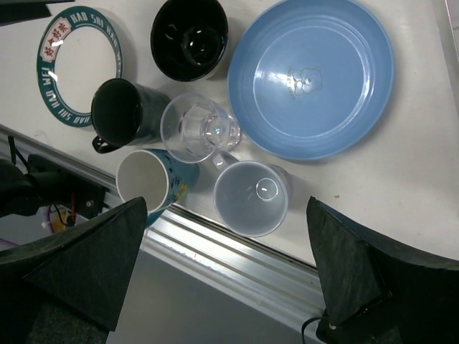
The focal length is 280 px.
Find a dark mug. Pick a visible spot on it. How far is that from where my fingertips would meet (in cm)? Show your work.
Where the fingertips would meet: at (225, 205), depth ≈ 14.9 cm
Dark mug: at (126, 109), depth ≈ 41.5 cm
Forward = object depth - fingertip depth = 41.5 - 14.9 = 26.6 cm
Right of the fingertips ≈ -15.6 cm
Down from the fingertips ≈ -11.0 cm
Total distance = √(forward² + right² + down²) = √(26.6² + (-15.6)² + (-11.0)²) = 32.7 cm
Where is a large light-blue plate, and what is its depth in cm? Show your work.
Position in the image: (311, 72)
Opposite edges: (228, 80), (393, 80)
Size in pixels = 393 - 228 = 165 px
True size ≈ 19.8 cm
Distance = focal length · true size / size in pixels = 280 · 19.8 / 165 = 33.6 cm
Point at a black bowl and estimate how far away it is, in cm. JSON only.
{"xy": [188, 39], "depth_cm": 40.3}
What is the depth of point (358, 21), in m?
0.325
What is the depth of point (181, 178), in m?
0.363
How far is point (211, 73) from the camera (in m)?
0.367
